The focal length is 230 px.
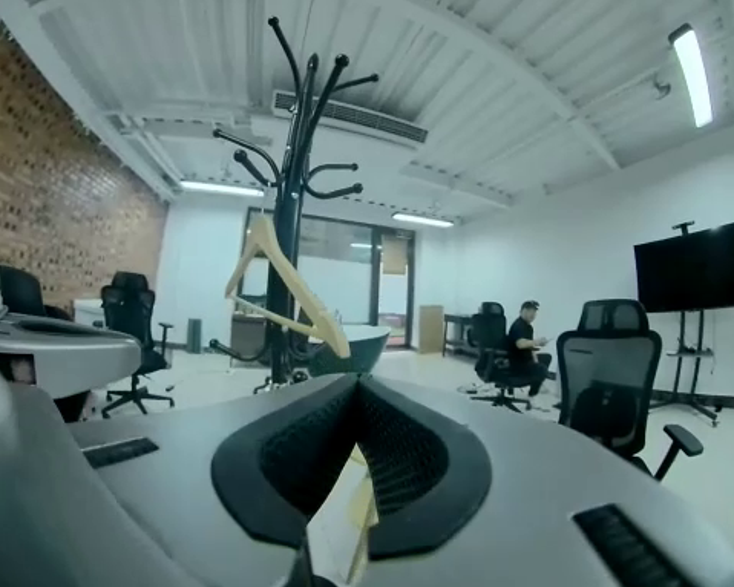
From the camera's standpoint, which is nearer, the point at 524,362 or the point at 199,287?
the point at 524,362

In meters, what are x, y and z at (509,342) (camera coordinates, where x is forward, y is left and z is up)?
(3.270, -2.127, -0.782)

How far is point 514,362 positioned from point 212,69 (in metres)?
5.575

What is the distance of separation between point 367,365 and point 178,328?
462.4cm

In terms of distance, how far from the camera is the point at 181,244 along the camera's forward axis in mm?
4886

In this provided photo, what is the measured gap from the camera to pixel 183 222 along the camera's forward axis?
16.037 ft

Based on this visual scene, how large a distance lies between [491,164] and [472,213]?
280.3 cm

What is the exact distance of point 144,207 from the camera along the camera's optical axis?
353.0 cm

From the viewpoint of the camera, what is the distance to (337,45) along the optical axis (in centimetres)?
159.7

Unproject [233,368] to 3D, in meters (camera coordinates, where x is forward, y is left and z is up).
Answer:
(4.291, 2.635, -1.581)

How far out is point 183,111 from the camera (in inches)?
78.19

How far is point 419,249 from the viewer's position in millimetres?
7266

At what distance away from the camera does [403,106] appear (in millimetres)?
2540

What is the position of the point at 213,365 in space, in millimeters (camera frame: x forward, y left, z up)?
(4223, 3069, -1559)

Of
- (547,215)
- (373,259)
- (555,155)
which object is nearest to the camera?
(555,155)

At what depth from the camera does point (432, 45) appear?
5.134 feet

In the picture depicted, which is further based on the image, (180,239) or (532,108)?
(180,239)

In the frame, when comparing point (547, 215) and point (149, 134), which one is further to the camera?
point (547, 215)

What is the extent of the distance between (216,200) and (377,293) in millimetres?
5317

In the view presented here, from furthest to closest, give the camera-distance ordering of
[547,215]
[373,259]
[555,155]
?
1. [373,259]
2. [547,215]
3. [555,155]

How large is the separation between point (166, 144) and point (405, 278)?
7.073 meters

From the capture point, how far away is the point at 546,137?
8.971ft

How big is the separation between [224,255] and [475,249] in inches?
273.32
